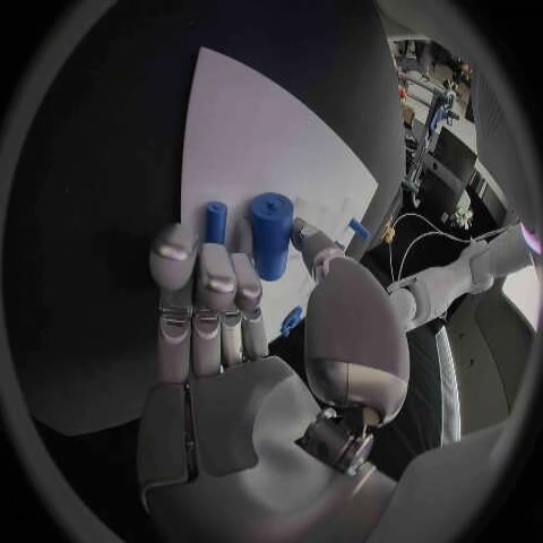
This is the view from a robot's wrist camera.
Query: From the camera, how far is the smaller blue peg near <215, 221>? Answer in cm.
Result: 9.0
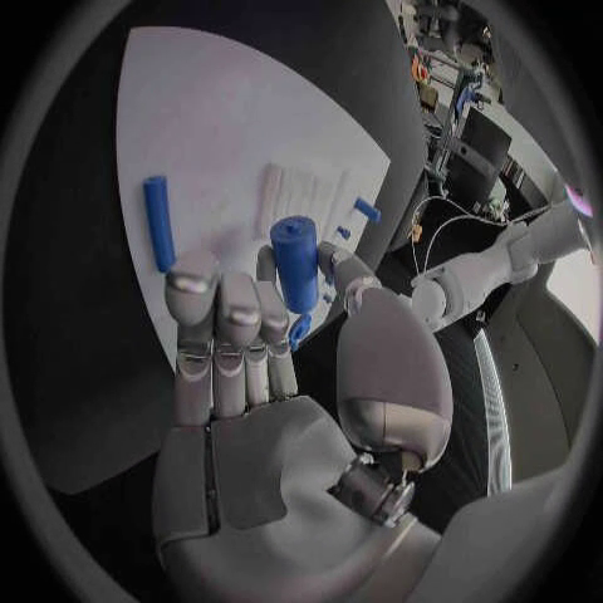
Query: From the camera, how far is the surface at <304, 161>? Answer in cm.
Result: 14.2
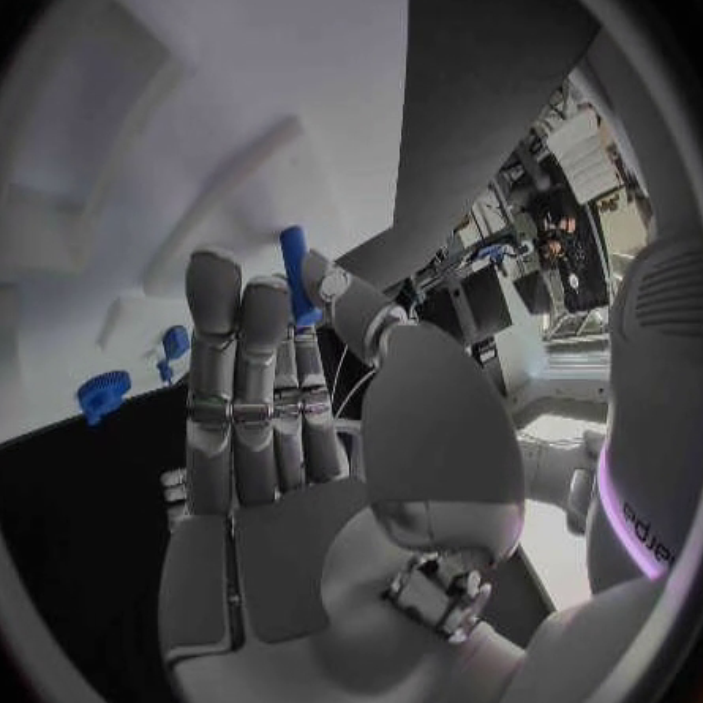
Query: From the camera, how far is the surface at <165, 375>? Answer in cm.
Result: 15.5
